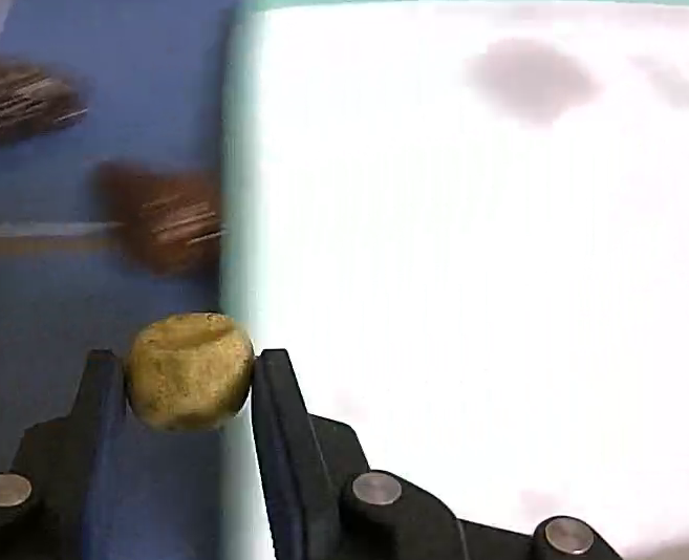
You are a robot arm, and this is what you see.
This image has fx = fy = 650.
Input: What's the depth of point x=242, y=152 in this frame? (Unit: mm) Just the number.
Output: 207
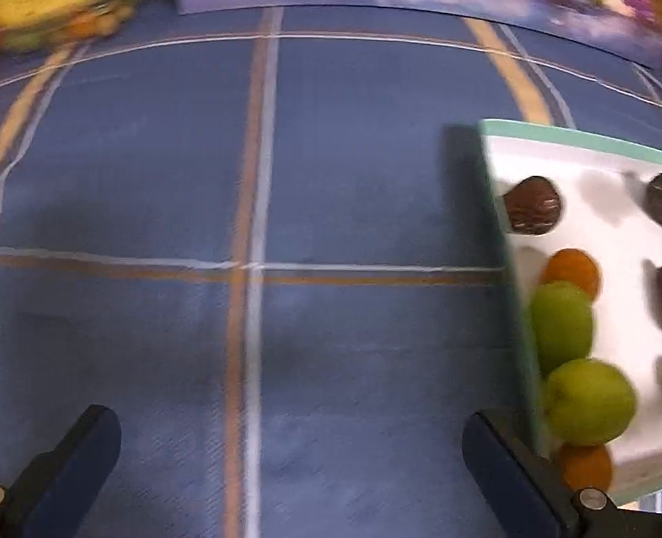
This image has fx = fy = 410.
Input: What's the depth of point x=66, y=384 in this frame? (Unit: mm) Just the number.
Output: 176
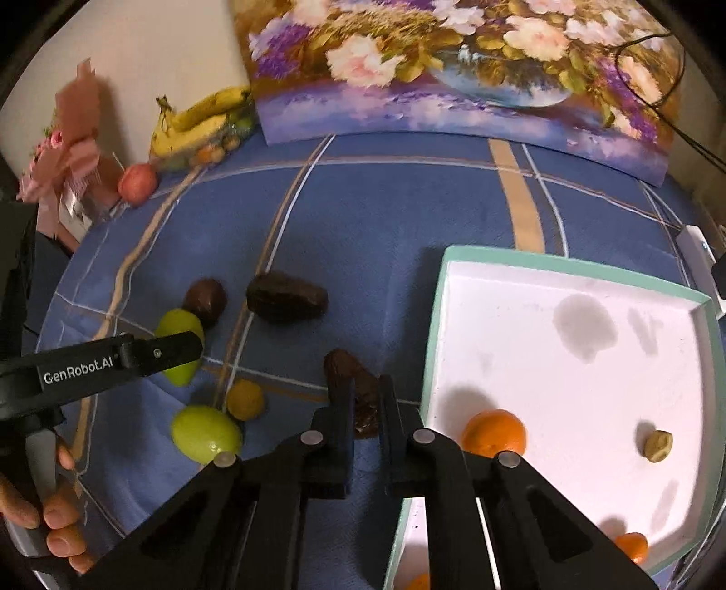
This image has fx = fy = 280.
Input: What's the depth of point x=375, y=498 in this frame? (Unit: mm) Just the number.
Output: 132
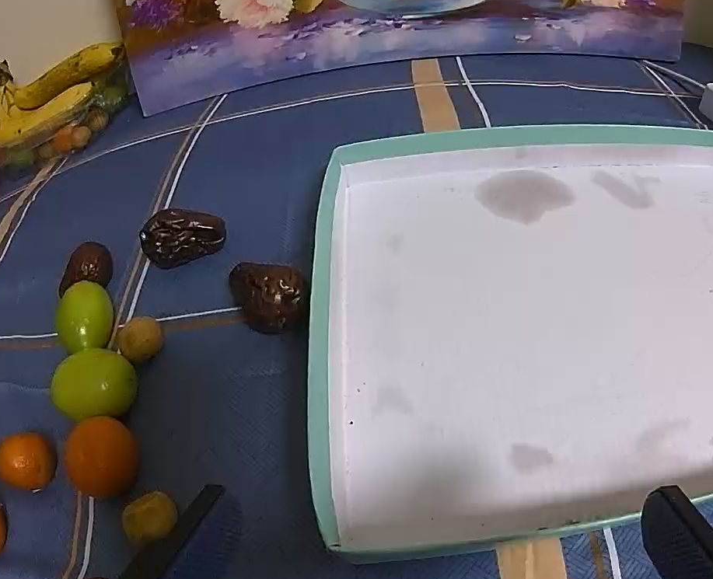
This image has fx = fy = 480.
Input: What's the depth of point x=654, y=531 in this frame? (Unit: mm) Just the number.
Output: 79
